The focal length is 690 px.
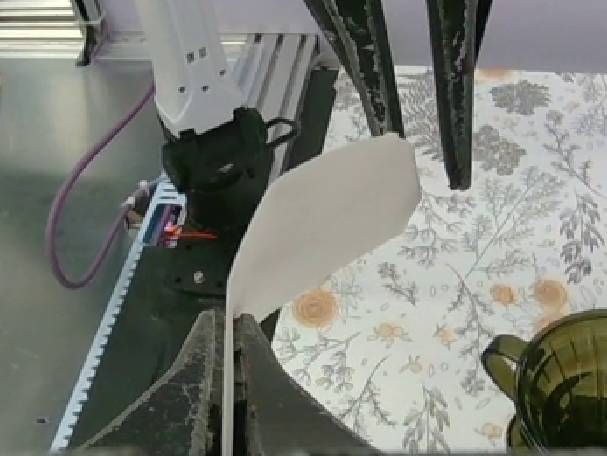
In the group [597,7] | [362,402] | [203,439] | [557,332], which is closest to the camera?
[203,439]

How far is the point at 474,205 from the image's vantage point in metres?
0.679

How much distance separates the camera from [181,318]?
610 mm

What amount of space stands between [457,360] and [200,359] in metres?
0.487

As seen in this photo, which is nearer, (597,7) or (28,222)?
(28,222)

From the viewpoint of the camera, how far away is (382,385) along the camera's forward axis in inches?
22.05

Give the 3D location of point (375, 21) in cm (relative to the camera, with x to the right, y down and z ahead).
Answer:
(1.5, -4.3, 14.6)

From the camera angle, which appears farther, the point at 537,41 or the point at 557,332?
the point at 537,41

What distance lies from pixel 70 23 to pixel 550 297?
0.731 m

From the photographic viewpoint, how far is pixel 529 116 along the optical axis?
754mm

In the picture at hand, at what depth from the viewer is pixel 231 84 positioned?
0.542 m

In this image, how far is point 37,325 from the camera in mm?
616

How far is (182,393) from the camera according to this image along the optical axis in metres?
0.097

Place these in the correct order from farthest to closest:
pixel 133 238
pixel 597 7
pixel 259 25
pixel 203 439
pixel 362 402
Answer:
1. pixel 259 25
2. pixel 597 7
3. pixel 133 238
4. pixel 362 402
5. pixel 203 439

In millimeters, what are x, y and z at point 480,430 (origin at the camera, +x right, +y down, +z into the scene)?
(133, 154, 530)

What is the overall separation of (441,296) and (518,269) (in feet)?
0.243

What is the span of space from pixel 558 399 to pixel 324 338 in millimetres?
255

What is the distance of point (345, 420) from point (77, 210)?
362 millimetres

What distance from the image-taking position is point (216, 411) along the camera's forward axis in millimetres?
91

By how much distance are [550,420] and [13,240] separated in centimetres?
54.7

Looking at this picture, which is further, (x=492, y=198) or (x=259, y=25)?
(x=259, y=25)

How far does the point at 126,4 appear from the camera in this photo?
877 mm

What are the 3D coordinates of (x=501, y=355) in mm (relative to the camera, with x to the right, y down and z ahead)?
(101, 66, 360)
